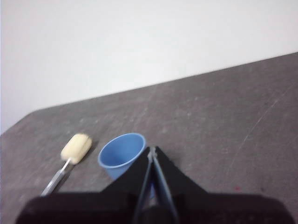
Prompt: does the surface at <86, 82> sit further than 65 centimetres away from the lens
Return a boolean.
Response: true

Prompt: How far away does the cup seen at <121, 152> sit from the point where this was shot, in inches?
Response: About 15.2 inches from the camera.

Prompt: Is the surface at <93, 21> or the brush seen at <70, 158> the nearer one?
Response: The brush seen at <70, 158> is closer to the camera.

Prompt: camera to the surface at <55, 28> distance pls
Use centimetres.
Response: The surface at <55, 28> sits about 79.0 centimetres away.

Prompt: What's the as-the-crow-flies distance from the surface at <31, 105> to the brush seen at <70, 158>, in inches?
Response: Looks like 24.9 inches.

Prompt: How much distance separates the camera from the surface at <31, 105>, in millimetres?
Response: Maybe 1017 millimetres.

